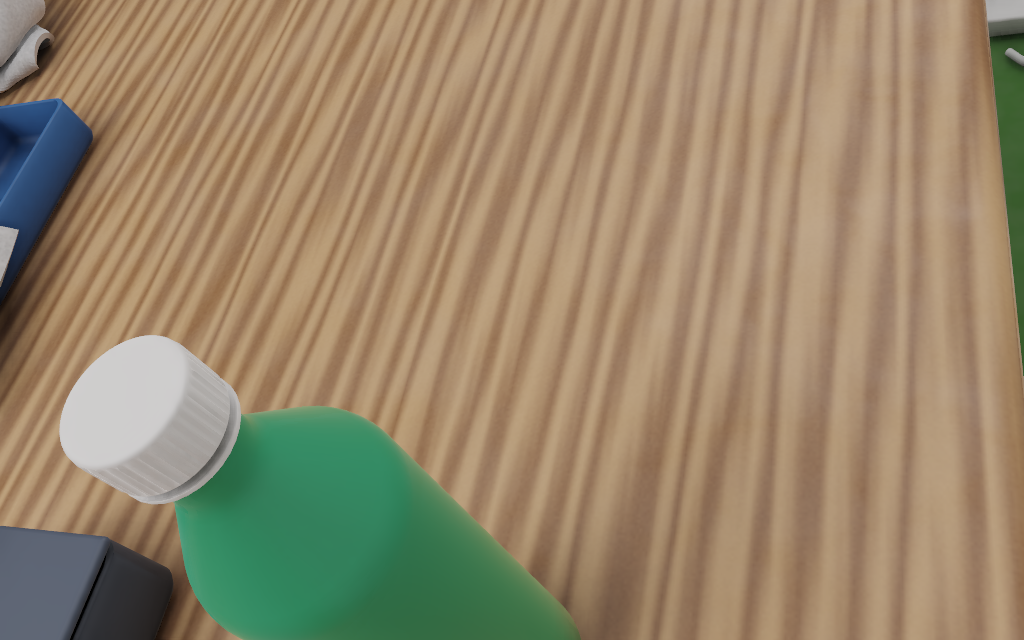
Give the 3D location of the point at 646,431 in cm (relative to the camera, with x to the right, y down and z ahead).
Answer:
(5.6, 4.6, 37.1)

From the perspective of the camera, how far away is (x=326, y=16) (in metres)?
0.62

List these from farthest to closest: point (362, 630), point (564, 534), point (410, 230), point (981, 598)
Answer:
point (410, 230) → point (564, 534) → point (981, 598) → point (362, 630)

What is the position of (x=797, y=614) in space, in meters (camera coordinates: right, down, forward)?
(0.100, 0.103, 0.314)

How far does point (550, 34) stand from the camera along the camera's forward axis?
0.53 metres

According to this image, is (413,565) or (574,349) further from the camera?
(574,349)

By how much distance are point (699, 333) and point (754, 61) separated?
0.16 metres

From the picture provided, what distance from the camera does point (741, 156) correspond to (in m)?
0.43

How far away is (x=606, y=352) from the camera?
1.305 ft

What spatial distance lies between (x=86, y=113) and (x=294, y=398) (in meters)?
0.35

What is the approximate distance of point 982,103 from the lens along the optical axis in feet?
1.32

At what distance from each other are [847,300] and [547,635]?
18.8 cm

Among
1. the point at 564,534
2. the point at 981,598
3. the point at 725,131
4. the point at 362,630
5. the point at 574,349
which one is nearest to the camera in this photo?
the point at 362,630

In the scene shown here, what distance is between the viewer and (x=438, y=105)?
1.733 ft

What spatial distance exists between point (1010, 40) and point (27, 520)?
142.5cm

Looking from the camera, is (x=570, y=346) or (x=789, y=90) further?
(x=789, y=90)

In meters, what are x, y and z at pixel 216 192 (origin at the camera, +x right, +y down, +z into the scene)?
(-0.183, -0.079, 0.555)

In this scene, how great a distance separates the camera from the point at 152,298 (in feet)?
1.71

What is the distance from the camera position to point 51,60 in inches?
28.36

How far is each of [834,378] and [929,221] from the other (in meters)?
0.08

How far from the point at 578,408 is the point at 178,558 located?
0.20 metres

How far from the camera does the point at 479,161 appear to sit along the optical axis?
1.610ft

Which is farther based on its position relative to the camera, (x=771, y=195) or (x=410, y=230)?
(x=410, y=230)
